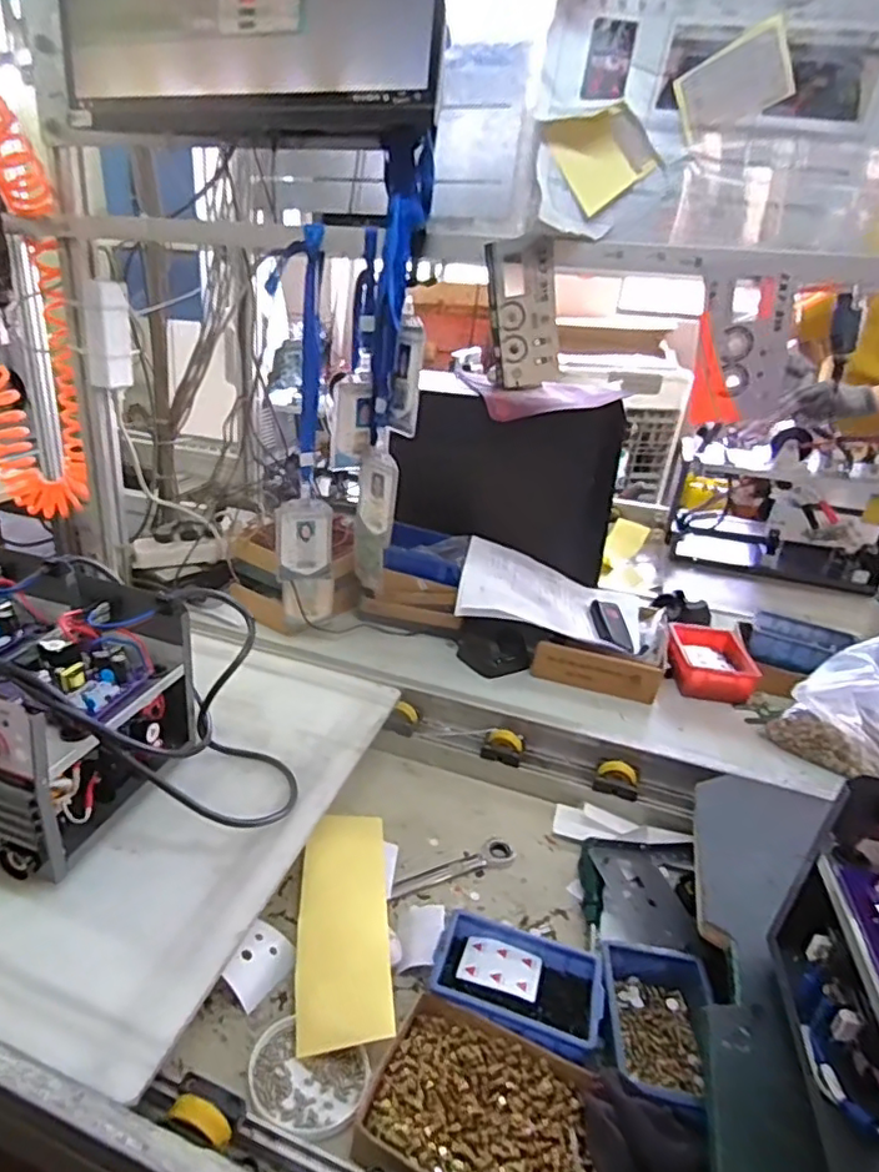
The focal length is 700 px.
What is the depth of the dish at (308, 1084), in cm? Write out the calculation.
Edge pixels: (249, 1055), (360, 1105)
Real span ≈ 10.0 cm
Span in the image = √((360 - 249)² + (1105 - 1055)²) = 122 px
Distance from the camera = focal length · real span / span in the image = 700 · 10.0 / 122 = 57.4 cm
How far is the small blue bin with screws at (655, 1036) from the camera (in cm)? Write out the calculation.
Edge pixels: (657, 949), (657, 1100)
Real span ≈ 13.2 cm
Span in the image = 1100 - 949 = 151 px
Distance from the camera = focal length · real span / span in the image = 700 · 13.2 / 151 = 61.2 cm
